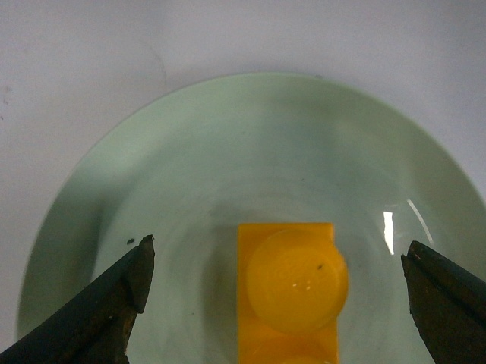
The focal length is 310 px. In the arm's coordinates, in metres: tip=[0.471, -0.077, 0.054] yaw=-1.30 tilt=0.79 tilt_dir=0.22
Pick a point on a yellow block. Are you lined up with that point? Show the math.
Yellow block: at (292, 288)
Where the gripper would land if lowered vertically: (276, 258)
Gap right in the image ≈ 0.002 m
Gap up in the image ≈ -0.008 m
Image right, in the arm's axes = (cos(yaw), sin(yaw)) = (cos(-1.30), sin(-1.30)) = (0.267, -0.964)
Image up, in the arm's axes = (-sin(yaw), cos(yaw)) = (0.964, 0.267)
Move = gap right × image right + gap up × image up = 0.002 × (0.267, -0.964) + (-0.008) × (0.964, 0.267) = (-0.007, -0.004) m
Target = tip + move = (0.471, -0.077) + (-0.007, -0.004) = (0.464, -0.081) m
Length of the move = √((-0.007)² + (-0.004)²) = 0.008 m
Lined up (within 0.02 m)? 0.008 < 0.02, so yes
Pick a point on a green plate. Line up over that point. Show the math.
Green plate: at (228, 129)
Where the gripper would land if lowered vertically: (276, 258)
Gap right in the image ≈ -0.016 m
Gap up in the image ≈ 0.056 m
Image right, in the arm's axes = (cos(yaw), sin(yaw)) = (cos(-1.30), sin(-1.30)) = (0.267, -0.964)
Image up, in the arm's axes = (-sin(yaw), cos(yaw)) = (0.964, 0.267)
Move = gap right × image right + gap up × image up = -0.016 × (0.267, -0.964) + 0.056 × (0.964, 0.267) = (0.050, 0.030) m
Target = tip + move = (0.471, -0.077) + (0.050, 0.030) = (0.521, -0.047) m
Length of the move = √(0.050² + 0.030²) = 0.058 m
Lined up to begin with (within 0.02 m)? 0.058 ≥ 0.02, so no
